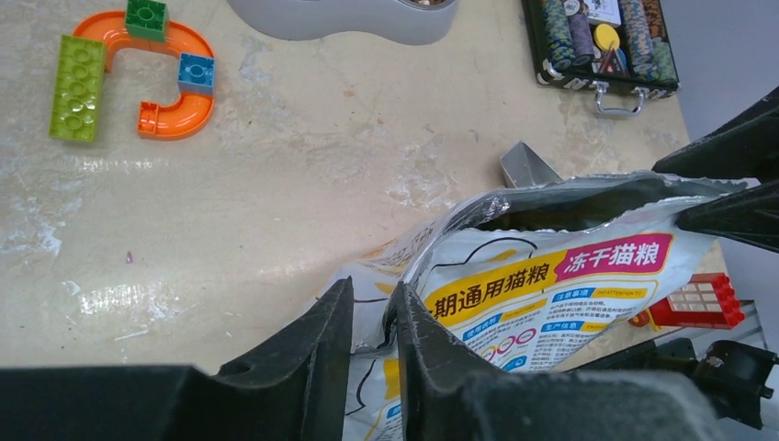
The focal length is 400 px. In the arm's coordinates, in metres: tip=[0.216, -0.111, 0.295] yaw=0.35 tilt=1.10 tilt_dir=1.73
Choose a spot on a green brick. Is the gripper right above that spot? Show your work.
Green brick: pixel (82, 52)
Spot straight below the gripper: (286, 304)
Error right in the picture: about -0.202 m
Error up in the picture: about 0.222 m
Picture right, in the arm's axes = (cos(yaw), sin(yaw)) = (cos(0.35), sin(0.35)) = (0.939, 0.343)
Picture up, in the arm's axes = (-sin(yaw), cos(yaw)) = (-0.343, 0.939)
Move = error right * picture right + error up * picture up = -0.202 * (0.939, 0.343) + 0.222 * (-0.343, 0.939) = (-0.266, 0.139) m
New position = tip + move = (0.216, -0.111) + (-0.266, 0.139) = (-0.050, 0.028) m
Length of the move = sqrt((-0.266)^2 + 0.139^2) = 0.300 m
Lined up (within 0.02 m)? 0.300 >= 0.02, so no
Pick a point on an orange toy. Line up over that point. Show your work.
Orange toy: pixel (169, 123)
Spot straight below the gripper: (286, 304)
Error right in the picture: about -0.126 m
Error up in the picture: about 0.172 m
Picture right, in the arm's axes = (cos(yaw), sin(yaw)) = (cos(0.35), sin(0.35)) = (0.939, 0.343)
Picture up, in the arm's axes = (-sin(yaw), cos(yaw)) = (-0.343, 0.939)
Move = error right * picture right + error up * picture up = -0.126 * (0.939, 0.343) + 0.172 * (-0.343, 0.939) = (-0.177, 0.118) m
New position = tip + move = (0.216, -0.111) + (-0.177, 0.118) = (0.039, 0.007) m
Length of the move = sqrt((-0.177)^2 + 0.118^2) = 0.213 m
Lined up already (within 0.02 m)? 0.213 >= 0.02, so no
